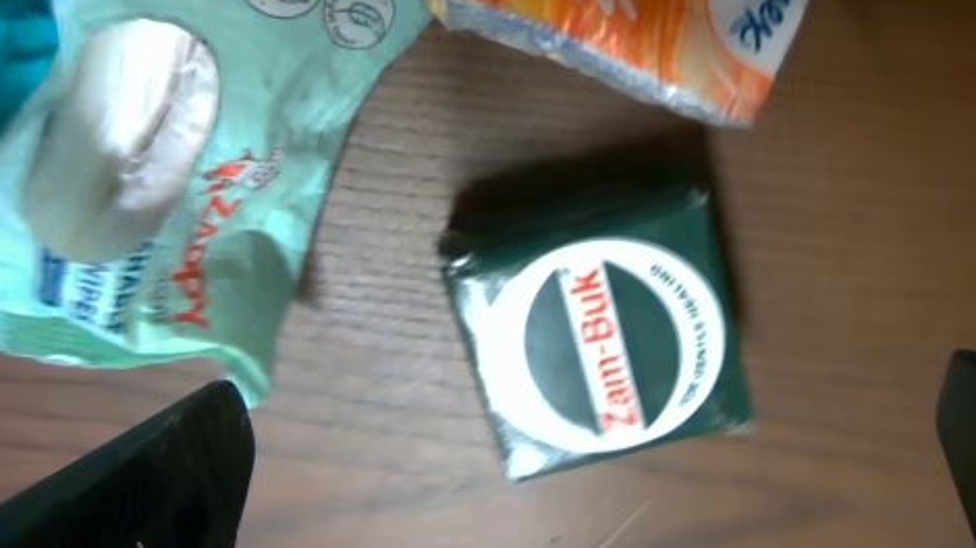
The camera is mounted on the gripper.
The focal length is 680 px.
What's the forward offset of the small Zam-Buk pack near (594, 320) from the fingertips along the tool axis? 54 millimetres
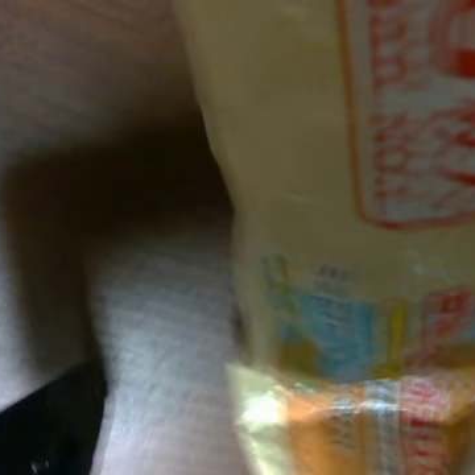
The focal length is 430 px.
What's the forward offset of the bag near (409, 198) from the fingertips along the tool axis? 7 millimetres
